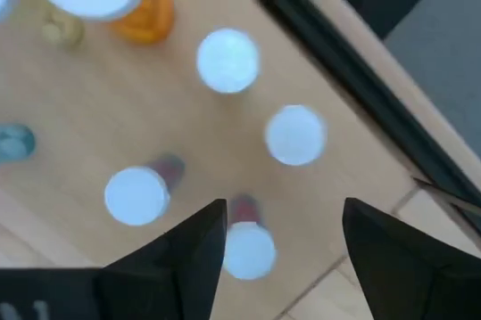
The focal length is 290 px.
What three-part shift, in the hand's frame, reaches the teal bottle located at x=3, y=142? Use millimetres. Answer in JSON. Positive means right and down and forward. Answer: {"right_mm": -153, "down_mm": -9, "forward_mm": 57}
